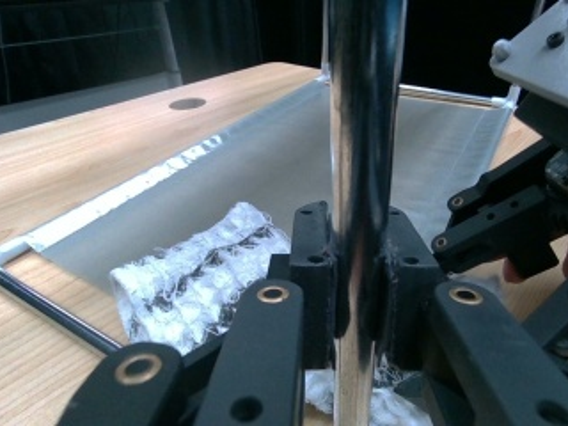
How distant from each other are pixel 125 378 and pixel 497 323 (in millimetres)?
58

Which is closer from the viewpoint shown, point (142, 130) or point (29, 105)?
point (142, 130)

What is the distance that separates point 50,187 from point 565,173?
390 millimetres

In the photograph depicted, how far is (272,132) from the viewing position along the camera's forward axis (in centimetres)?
44.0

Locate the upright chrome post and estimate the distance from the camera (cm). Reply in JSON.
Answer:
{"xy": [364, 134], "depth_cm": 6.7}

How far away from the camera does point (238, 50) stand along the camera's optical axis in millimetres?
2265

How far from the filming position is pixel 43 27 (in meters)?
1.584

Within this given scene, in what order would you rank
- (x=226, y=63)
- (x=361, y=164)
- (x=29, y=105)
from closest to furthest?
(x=361, y=164) → (x=29, y=105) → (x=226, y=63)

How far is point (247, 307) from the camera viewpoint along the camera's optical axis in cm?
6.9

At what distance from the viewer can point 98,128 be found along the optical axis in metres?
0.487

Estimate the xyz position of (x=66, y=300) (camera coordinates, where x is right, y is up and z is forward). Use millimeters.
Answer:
(-129, -52, 238)

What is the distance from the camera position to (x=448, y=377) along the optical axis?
0.216 feet

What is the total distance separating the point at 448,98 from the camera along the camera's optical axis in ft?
1.643

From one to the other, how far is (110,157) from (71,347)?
0.251 meters

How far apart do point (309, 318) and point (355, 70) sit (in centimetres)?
4.9

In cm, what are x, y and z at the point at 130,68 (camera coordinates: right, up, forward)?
(-68.7, 65.2, 177.7)

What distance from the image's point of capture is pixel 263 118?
47.8 cm

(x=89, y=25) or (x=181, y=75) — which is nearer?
(x=89, y=25)
